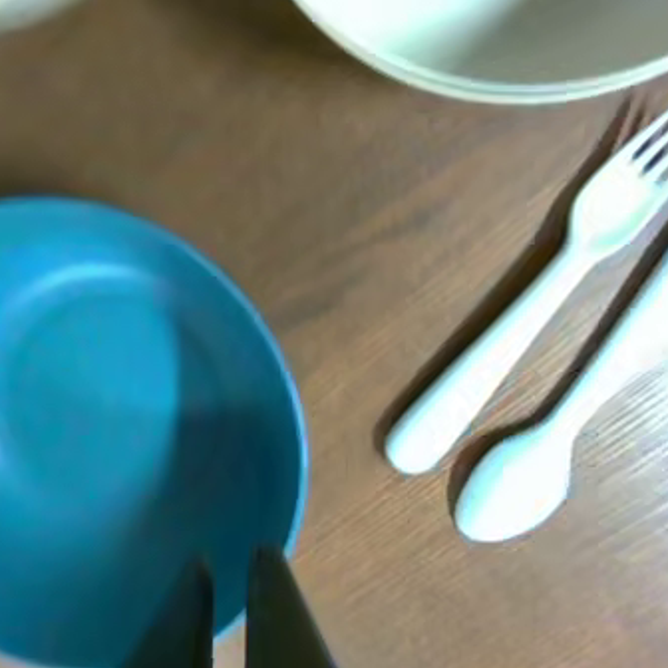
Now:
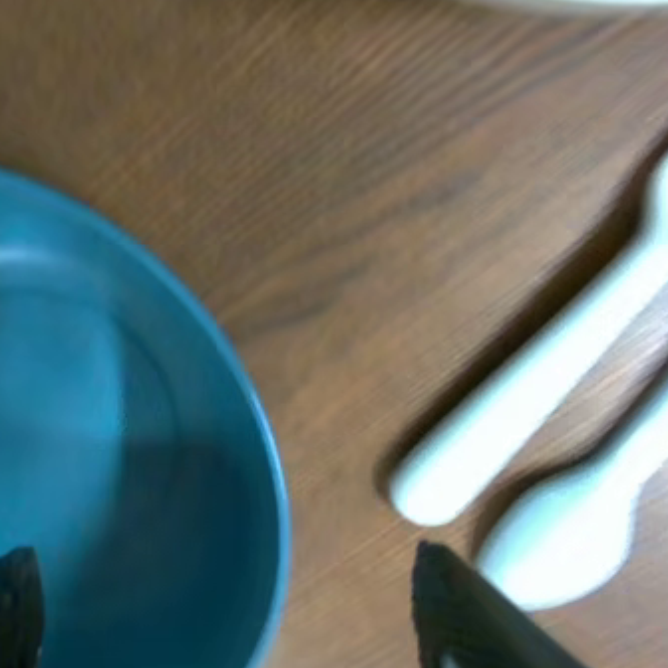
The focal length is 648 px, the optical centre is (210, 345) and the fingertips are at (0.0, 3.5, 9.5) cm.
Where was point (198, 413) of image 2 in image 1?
[239, 389]
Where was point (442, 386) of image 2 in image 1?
[422, 366]
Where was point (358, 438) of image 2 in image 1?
[360, 408]
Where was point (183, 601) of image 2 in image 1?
[225, 540]
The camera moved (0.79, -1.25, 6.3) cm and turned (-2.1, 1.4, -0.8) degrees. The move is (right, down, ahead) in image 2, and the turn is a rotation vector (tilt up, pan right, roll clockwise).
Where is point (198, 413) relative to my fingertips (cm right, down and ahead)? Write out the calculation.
In image 1: (239, 389)
Lens distortion: small
With the camera's turn undone = (239, 389) rotated by (2.1, -1.4, 0.8) degrees = (223, 365)
Parallax in y = 365 - 413 = -48 px
Pixels from centre = 365 - 345 = 20 px
Depth = (focal length * move down - pixels from centre * move ahead) / parallax = (648 * (-1.25) - 20 * 6.3) / (-48) = (-810 - 126) / (-48) = -936 / (-48) = 19.5 cm
Right of the camera = (x - centre x) * depth / focal length = (198 - 210) * 19.5 / 648 = -0.4 cm
Down from the camera = (y - centre y) * depth / focal length = (413 - 345) * 19.5 / 648 = 2.0 cm
From the fingertips = (right, down, depth) - fingertips = (-0.4, 2.0, 19.5) - (0.0, 3.5, 9.5) = (-0.4, -1.5, 10.0) cm
Is that point where the fingertips would close? no
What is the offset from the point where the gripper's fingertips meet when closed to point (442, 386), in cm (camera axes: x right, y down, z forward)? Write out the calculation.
In image 1: (422, 366)
Lens distortion: small
With the camera's turn undone = (422, 366) rotated by (2.1, -1.4, 0.8) degrees = (404, 345)
Parallax in y = 345 - 386 = -41 px
Pixels from centre = 345 - 345 = 0 px
Depth = (focal length * move down - pixels from centre * move ahead) / parallax = (648 * (-1.25) - 0 * 6.3) / (-41) = (-810 - 0) / (-41) = -810 / (-41) = 19.8 cm
Right of the camera = (x - centre x) * depth / focal length = (442 - 210) * 19.8 / 648 = 7.1 cm
Down from the camera = (y - centre y) * depth / focal length = (386 - 345) * 19.8 / 648 = 1.3 cm
From the fingertips = (right, down, depth) - fingertips = (7.1, 1.3, 19.8) - (0.0, 3.5, 9.5) = (7.1, -2.2, 10.3) cm
Is that point where the fingertips would close? no
